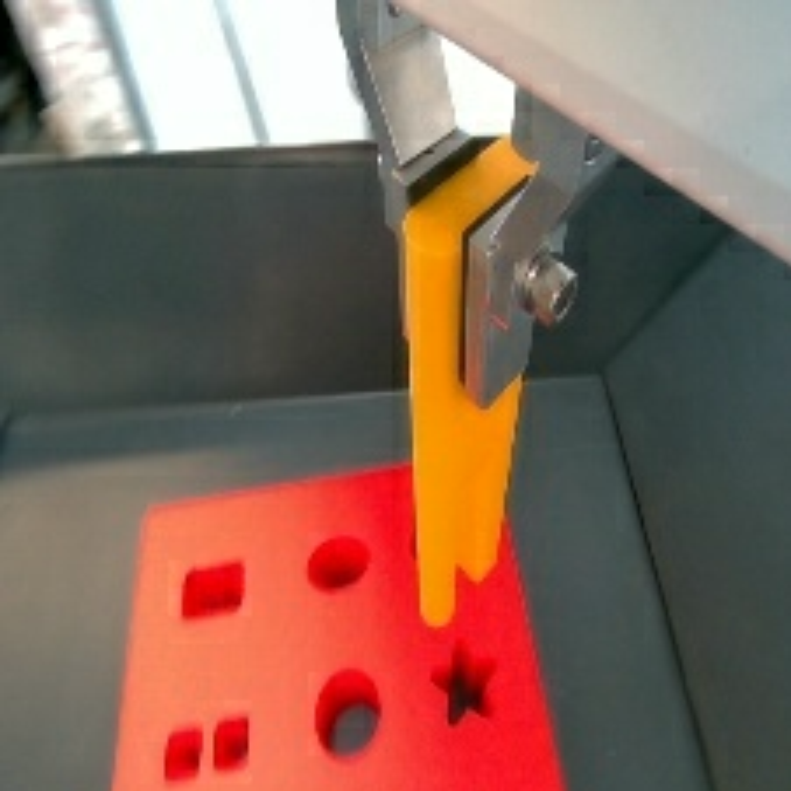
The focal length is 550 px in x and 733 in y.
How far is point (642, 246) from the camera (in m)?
0.415
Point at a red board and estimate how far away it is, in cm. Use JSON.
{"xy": [274, 631], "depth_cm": 31.5}
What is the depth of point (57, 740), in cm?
33.1
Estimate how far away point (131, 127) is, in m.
0.383
